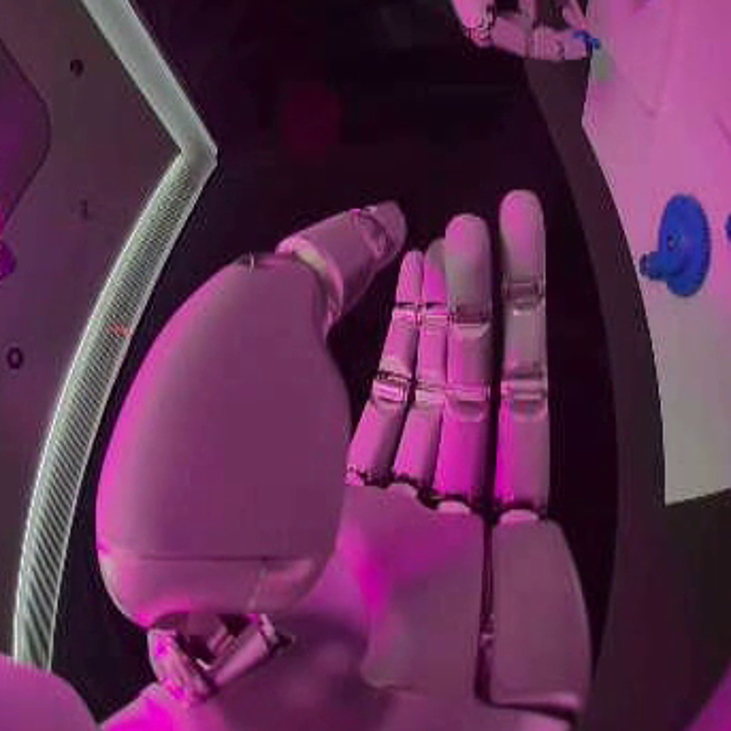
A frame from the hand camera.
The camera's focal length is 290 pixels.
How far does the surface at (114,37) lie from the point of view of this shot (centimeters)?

63.1

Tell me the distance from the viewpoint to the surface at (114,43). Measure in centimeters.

64.7

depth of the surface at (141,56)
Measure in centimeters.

79.3

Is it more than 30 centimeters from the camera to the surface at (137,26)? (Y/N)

Y

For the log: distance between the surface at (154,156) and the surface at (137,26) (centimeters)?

60.7

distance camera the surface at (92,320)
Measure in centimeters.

98.2

